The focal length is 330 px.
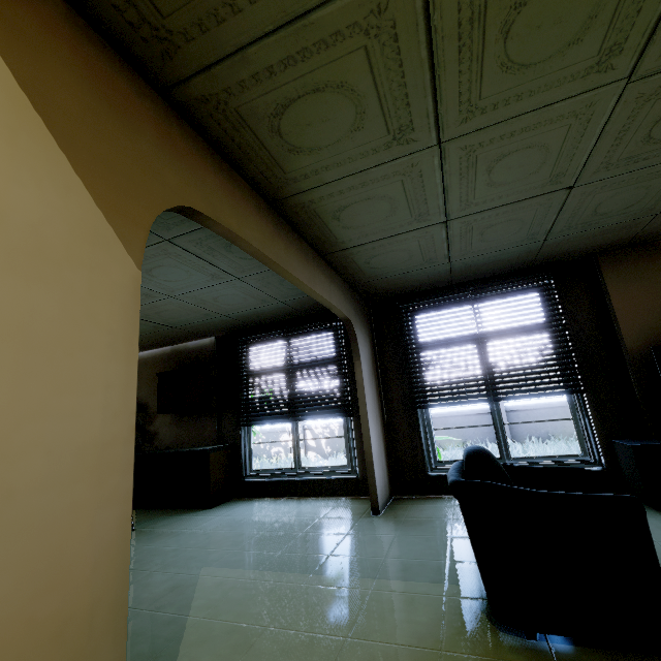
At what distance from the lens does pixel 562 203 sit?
9.75 feet

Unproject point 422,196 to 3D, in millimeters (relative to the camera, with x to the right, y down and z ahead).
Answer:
(745, -1077, 2662)

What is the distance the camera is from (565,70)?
1.73 metres

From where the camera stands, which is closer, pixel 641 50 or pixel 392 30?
pixel 392 30

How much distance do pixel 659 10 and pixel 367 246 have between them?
7.43 ft

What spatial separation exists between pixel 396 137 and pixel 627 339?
379 centimetres

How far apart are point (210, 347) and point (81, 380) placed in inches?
211

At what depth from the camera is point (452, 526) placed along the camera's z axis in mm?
3262

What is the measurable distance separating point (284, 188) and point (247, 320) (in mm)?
3334

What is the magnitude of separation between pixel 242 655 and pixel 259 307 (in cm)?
377

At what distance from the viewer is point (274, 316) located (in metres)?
5.38

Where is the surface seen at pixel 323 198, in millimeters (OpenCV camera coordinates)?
(-52, -1019, 2559)

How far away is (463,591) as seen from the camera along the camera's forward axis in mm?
2139

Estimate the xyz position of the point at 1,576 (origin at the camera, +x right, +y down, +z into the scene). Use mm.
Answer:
(-803, 601, 807)

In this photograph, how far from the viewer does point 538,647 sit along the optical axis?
1605 mm

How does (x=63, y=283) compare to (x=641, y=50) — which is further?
(x=641, y=50)

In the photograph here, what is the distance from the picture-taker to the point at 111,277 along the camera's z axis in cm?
122

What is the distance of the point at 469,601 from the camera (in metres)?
2.02

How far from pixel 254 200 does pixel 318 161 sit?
1.74 ft

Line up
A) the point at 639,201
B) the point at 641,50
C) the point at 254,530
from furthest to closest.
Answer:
the point at 254,530 > the point at 639,201 > the point at 641,50

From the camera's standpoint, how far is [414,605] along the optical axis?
2037 mm

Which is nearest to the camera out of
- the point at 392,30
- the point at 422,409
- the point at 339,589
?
the point at 392,30

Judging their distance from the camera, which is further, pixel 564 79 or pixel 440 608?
pixel 440 608
